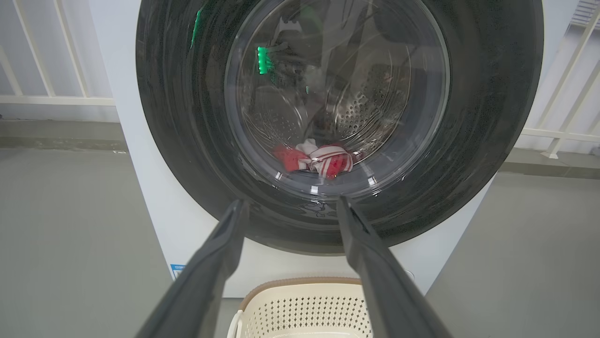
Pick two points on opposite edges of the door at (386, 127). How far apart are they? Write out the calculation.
True size: about 44.2 cm
Opposite edges: (149, 127), (522, 127)
Size in the image = 522 - 149 = 373 px
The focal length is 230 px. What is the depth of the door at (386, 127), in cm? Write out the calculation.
Distance = focal length * true size / size in the image = 230 * 44.2 / 373 = 27.3 cm
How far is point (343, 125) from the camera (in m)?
0.386
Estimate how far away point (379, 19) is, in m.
0.258
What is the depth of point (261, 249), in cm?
40.8
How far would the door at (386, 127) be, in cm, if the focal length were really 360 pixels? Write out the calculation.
Distance = focal length * true size / size in the image = 360 * 44.2 / 373 = 42.7 cm
